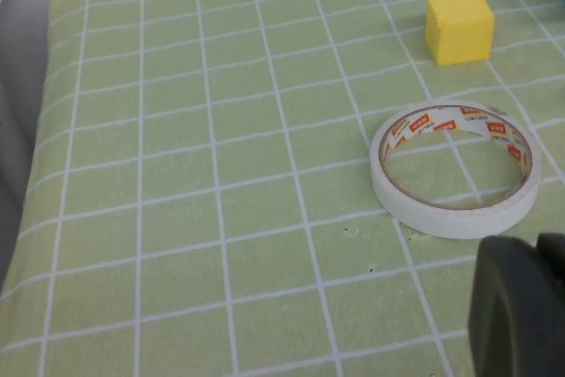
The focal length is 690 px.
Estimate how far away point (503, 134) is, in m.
0.422
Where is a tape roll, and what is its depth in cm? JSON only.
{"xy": [440, 114], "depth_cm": 43.9}
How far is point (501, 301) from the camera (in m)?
0.097
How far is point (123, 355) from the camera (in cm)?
35.4
